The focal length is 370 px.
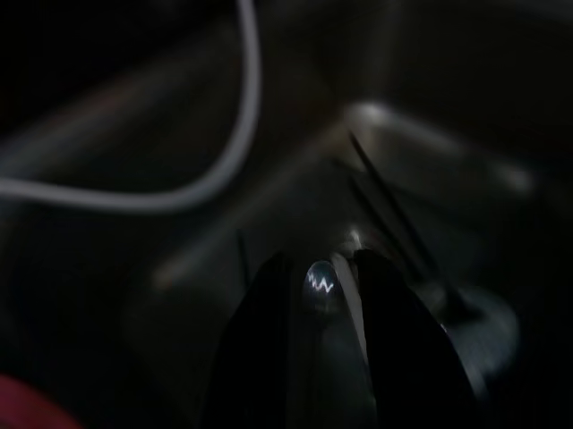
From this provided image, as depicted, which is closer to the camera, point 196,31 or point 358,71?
point 196,31

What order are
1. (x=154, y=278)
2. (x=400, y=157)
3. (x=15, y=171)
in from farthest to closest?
(x=400, y=157), (x=154, y=278), (x=15, y=171)

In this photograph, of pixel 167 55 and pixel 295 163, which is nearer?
pixel 167 55

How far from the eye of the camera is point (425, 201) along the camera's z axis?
463 millimetres

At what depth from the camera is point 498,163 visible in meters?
0.475

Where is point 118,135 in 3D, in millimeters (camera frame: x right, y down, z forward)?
(-138, -61, 289)

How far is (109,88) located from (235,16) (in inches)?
5.23

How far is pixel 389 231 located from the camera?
44.4 cm

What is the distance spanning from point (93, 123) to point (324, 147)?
11.59 inches

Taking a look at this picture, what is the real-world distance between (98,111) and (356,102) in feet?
1.149

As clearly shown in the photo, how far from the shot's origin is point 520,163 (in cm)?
46.2

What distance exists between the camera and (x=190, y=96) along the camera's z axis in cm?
32.4

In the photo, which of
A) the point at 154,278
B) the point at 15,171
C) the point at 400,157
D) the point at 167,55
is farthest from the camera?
the point at 400,157

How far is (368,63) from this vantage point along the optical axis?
484 millimetres

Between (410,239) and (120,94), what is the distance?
33.6 cm

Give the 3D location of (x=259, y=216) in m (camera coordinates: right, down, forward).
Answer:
(-0.041, 0.005, 0.450)

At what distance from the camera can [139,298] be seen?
372 mm

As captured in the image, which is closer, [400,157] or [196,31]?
[196,31]

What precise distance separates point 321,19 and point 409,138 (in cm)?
20.6

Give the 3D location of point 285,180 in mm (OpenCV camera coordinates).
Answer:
(-10, -41, 470)

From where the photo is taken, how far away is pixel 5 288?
22.2 centimetres

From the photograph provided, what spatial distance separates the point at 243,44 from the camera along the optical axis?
343 millimetres

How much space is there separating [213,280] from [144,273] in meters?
0.073
